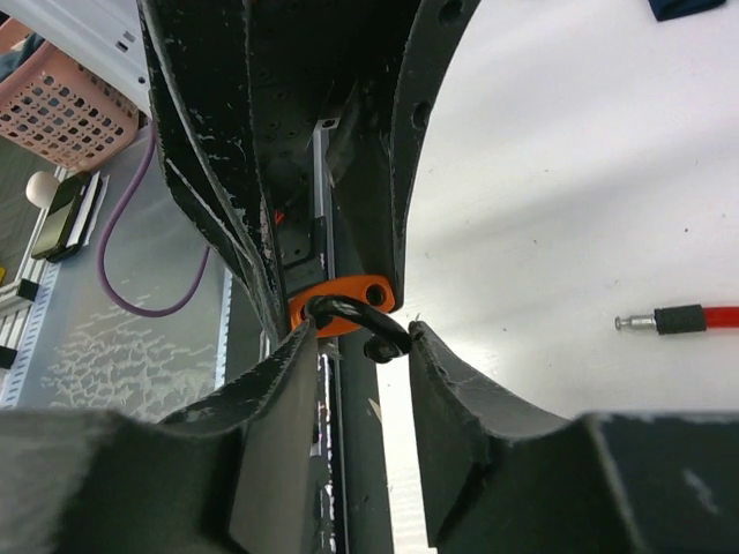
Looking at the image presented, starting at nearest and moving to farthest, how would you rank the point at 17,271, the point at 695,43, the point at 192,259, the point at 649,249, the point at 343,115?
the point at 343,115
the point at 649,249
the point at 695,43
the point at 192,259
the point at 17,271

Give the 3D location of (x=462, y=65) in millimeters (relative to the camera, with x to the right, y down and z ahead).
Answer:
(100, -229, 481)

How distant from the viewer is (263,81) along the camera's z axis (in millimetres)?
141

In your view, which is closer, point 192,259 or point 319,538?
point 319,538

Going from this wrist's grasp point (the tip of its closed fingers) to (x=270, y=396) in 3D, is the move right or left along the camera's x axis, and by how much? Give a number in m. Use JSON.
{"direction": "left", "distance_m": 0.017}

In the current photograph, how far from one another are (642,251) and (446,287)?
0.475ft

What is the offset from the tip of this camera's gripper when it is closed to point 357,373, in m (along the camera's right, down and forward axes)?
(-0.008, 0.063, 0.230)

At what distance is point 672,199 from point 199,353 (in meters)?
0.443

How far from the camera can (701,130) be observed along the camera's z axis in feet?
1.096

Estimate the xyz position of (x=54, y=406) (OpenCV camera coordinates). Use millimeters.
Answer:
(-379, 155, 537)

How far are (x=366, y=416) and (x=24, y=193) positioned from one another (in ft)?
2.942

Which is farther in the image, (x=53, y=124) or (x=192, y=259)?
(x=53, y=124)

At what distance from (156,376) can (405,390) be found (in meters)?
0.288

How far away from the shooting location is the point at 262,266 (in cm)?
14.5

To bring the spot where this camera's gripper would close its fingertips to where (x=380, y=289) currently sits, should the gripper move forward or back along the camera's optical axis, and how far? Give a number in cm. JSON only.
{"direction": "forward", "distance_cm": 2.3}

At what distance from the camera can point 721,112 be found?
334 millimetres

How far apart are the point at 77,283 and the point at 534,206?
24.28 inches

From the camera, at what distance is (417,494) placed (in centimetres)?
31.4

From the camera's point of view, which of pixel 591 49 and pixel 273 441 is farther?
pixel 591 49

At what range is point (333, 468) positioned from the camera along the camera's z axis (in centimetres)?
35.0

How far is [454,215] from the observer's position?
40.3 centimetres

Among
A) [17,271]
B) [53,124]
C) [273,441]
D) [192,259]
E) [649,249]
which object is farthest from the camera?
[17,271]

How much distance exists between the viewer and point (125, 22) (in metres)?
0.354

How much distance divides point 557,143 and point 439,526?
369mm

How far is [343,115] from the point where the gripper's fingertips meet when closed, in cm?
8.4

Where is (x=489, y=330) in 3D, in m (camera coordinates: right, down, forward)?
(0.091, 0.040, 0.342)

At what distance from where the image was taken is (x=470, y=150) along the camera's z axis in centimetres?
42.6
